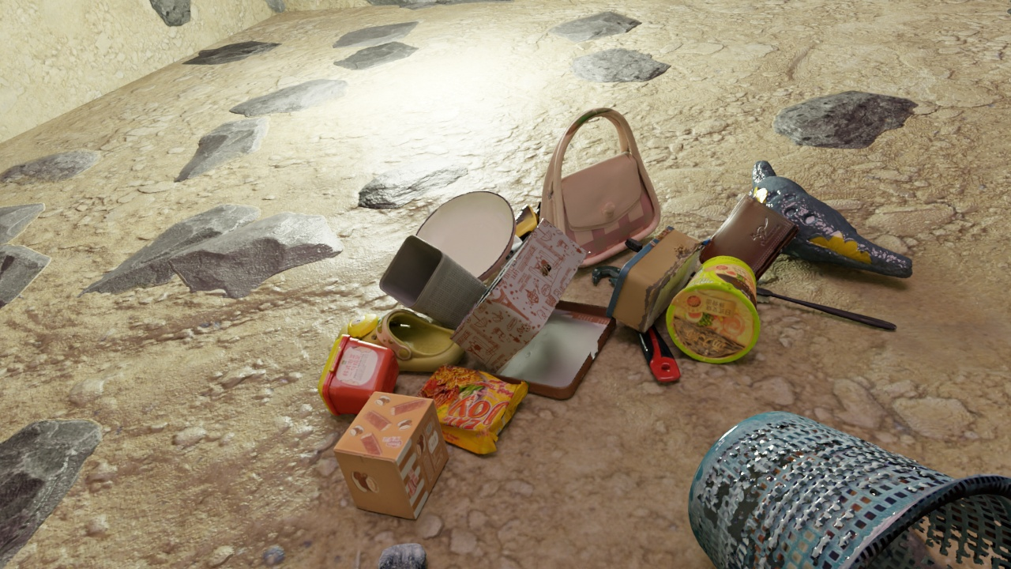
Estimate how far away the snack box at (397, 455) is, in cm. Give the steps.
Opposite edges: (390, 393), (390, 515)
Physical size ≈ 13.4 cm
Apparent size = 515 - 393 = 122 px
Focal length ≈ 720 px
Distance from the camera = focal length * physical size / apparent size = 720 * 13.4 / 122 = 79.1 cm
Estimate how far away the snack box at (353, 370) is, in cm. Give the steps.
Opposite edges: (321, 374), (398, 374)
Physical size ≈ 9.8 cm
Apparent size = 398 - 321 = 77 px
Distance from the camera = focal length * physical size / apparent size = 720 * 9.8 / 77 = 91.6 cm
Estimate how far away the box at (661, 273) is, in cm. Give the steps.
Opposite edges: (687, 235), (616, 320)
Physical size ≈ 15.0 cm
Apparent size = sqrt((687 - 616)^2 + (320 - 235)^2) = 111 px
Distance from the camera = focal length * physical size / apparent size = 720 * 15.0 / 111 = 97.3 cm
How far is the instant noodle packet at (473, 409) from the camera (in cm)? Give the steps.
Opposite edges: (423, 386), (510, 420)
Physical size ≈ 11.4 cm
Apparent size = sqrt((510 - 423)^2 + (420 - 386)^2) = 93 px
Distance from the camera = focal length * physical size / apparent size = 720 * 11.4 / 93 = 88.3 cm
